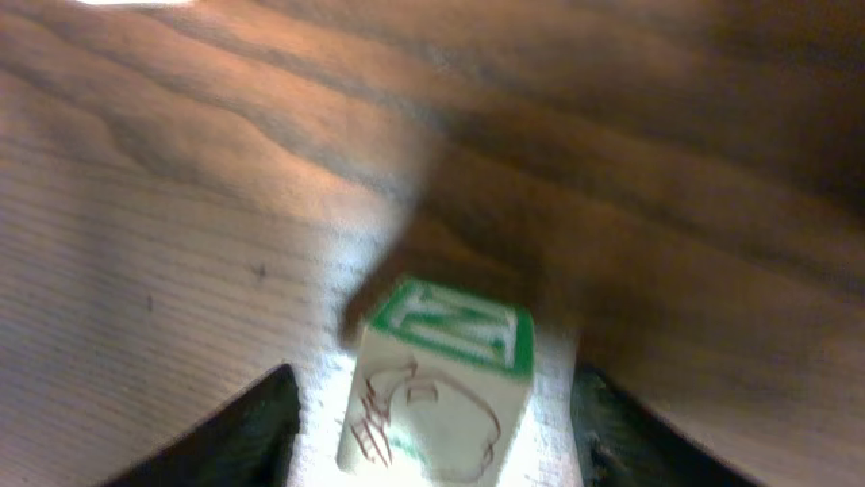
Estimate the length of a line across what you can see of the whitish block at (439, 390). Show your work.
Physical size ≈ 2.9 cm
Endpoints: (355, 371), (521, 409)
Size in the image = √((521 − 355)² + (409 − 371)²) = 170 px
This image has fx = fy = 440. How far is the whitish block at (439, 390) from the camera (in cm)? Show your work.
Distance = focal length × physical size ÷ size in the image = 440 × 2.9 ÷ 170 = 7.5 cm
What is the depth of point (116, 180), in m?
0.11
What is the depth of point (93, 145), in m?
0.11
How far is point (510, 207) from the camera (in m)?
0.09
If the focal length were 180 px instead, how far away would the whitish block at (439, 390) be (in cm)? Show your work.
Distance = focal length × physical size ÷ size in the image = 180 × 2.9 ÷ 170 = 3.1 cm
